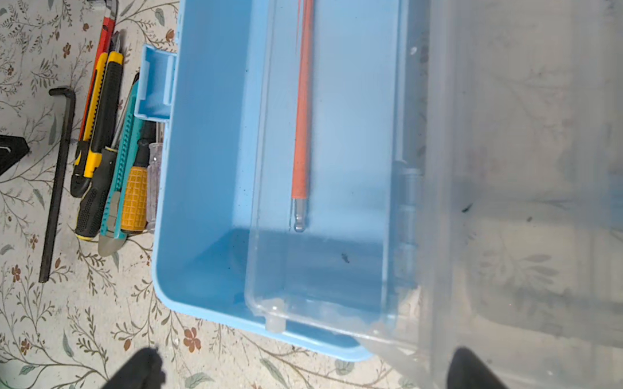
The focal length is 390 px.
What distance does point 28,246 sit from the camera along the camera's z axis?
1.460 feet

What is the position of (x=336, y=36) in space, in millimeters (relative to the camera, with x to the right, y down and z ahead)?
(17, -108, 270)

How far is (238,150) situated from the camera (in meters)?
0.304

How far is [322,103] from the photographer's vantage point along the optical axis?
27.3cm

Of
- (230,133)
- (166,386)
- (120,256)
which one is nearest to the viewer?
(230,133)

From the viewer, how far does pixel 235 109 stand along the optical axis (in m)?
0.298

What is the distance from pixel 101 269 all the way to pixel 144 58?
0.220 metres

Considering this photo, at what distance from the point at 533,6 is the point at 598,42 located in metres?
0.038

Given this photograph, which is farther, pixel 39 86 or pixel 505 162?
pixel 39 86

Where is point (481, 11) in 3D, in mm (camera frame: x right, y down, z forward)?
(103, -105, 226)

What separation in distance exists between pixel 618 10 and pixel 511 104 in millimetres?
67

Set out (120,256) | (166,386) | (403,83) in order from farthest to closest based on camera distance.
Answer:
1. (120,256)
2. (166,386)
3. (403,83)

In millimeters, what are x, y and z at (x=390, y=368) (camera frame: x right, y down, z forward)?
(48, 97, 247)

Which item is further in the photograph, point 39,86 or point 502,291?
point 39,86

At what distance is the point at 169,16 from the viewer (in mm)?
359

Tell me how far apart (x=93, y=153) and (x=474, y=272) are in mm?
349

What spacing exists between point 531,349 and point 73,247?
413mm

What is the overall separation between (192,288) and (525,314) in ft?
0.632

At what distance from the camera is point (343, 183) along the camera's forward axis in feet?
0.865

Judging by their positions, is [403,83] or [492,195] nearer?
[403,83]

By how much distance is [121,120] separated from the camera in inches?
14.69

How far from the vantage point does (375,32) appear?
25.6 centimetres

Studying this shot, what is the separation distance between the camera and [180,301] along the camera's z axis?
0.236 m
